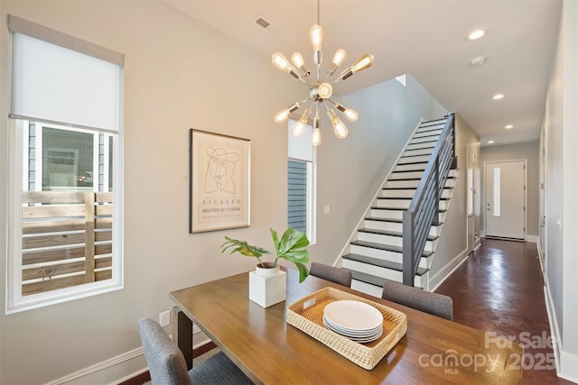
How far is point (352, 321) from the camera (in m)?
1.129
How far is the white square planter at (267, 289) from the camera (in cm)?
142.0
